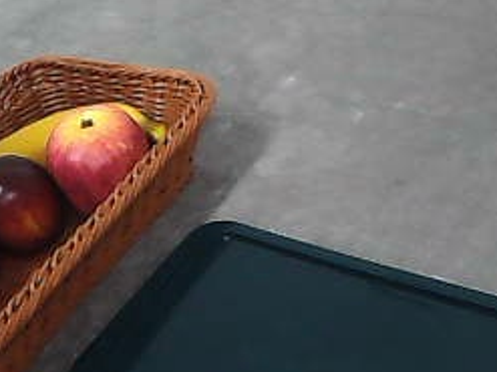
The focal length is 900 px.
Which way must the red-orange apple at 97,153 move to be centred horizontally in the photo, right or left?
Answer:
Right
Quick one: the red-orange apple at 97,153 wider than 140 millimetres? Yes or no?
Answer:
No
